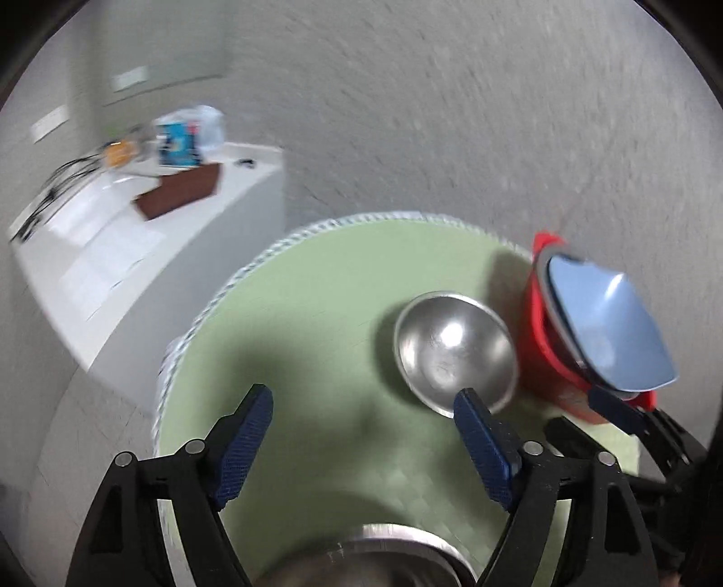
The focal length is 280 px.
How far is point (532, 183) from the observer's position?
406 mm

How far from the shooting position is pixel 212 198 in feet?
1.621

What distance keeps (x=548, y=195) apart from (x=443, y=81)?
0.929 ft

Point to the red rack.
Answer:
(540,334)

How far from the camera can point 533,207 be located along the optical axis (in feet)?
1.447

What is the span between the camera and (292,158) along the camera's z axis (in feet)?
1.799

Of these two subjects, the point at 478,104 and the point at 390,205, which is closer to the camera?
the point at 478,104

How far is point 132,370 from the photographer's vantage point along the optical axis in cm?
33.9

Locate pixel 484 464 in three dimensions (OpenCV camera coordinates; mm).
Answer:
(42, 52, 77)

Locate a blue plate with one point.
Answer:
(606,325)

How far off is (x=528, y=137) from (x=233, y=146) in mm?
601

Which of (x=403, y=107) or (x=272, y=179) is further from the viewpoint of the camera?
(x=272, y=179)

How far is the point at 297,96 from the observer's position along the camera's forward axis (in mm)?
421

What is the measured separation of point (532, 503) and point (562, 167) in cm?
53.8

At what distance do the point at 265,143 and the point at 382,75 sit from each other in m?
0.302

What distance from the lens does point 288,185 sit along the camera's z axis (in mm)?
611

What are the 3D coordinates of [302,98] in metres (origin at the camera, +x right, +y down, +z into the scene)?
(-0.115, -0.422, 0.423)

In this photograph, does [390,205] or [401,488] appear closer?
[401,488]

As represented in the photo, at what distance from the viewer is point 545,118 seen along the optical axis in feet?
0.985
